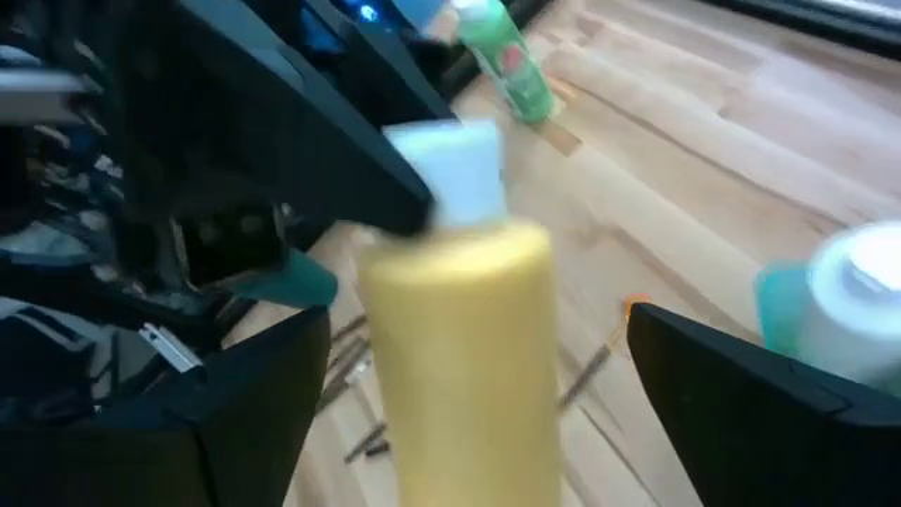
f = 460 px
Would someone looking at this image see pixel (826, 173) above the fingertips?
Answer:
yes
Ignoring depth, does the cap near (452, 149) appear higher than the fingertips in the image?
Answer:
yes
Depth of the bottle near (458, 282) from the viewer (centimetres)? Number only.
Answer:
9.6
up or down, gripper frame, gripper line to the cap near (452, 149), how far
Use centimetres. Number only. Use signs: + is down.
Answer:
-4.1
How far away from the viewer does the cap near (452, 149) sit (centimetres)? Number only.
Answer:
10.1
